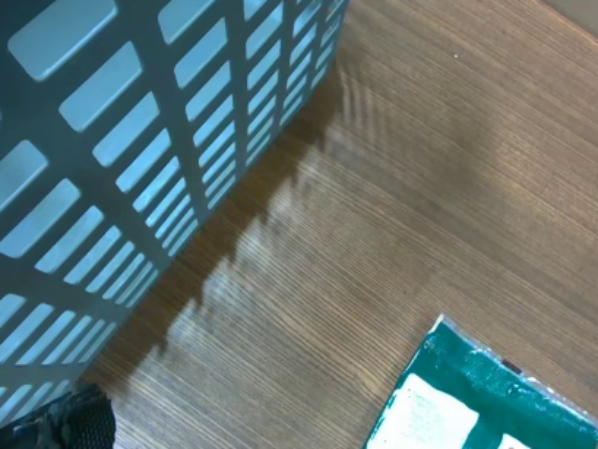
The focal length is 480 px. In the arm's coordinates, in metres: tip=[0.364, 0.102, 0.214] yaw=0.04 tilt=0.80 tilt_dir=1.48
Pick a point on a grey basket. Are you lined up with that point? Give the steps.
Grey basket: at (98, 94)
Spot straight below the gripper: (314, 406)
Offset right in the image ≈ -0.069 m
Offset up in the image ≈ 0.080 m
Image right, in the arm's axes = (cos(yaw), sin(yaw)) = (cos(0.04), sin(0.04)) = (0.999, 0.040)
Image up, in the arm's axes = (-sin(yaw), cos(yaw)) = (-0.040, 0.999)
Move = offset right * image right + offset up * image up = -0.069 * (0.999, 0.040) + 0.080 * (-0.040, 0.999) = (-0.072, 0.077) m
Goal = tip + move = (0.364, 0.102) + (-0.072, 0.077) = (0.292, 0.179) m
Length of the move = sqrt((-0.072)^2 + 0.077^2) = 0.105 m
Lined up (within 0.02 m)? 0.105 >= 0.02, so no
